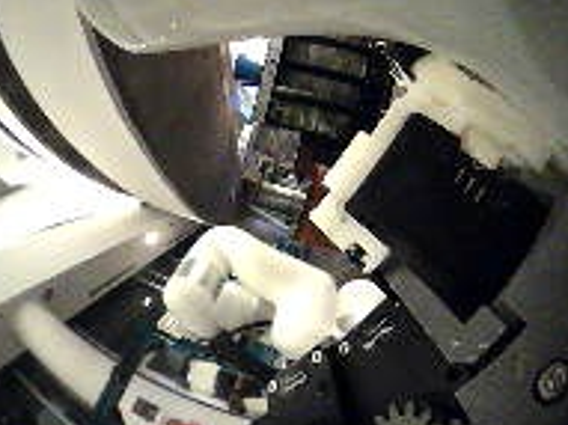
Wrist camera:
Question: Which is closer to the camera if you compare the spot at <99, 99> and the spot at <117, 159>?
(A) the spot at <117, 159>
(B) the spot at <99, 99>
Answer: (B) the spot at <99, 99>

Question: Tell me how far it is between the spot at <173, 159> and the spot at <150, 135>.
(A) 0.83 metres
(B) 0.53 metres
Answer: (B) 0.53 metres

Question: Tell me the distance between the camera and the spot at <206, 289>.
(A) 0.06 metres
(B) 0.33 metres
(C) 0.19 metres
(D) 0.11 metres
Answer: (B) 0.33 metres

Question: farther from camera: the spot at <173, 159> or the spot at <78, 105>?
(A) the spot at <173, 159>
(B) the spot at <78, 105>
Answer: (A) the spot at <173, 159>

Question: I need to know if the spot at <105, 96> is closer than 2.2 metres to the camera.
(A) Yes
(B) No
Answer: (A) Yes

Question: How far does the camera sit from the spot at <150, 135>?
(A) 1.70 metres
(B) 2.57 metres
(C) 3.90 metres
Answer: (A) 1.70 metres

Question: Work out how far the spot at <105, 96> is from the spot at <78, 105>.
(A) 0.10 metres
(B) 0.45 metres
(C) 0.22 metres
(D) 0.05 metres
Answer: (B) 0.45 metres

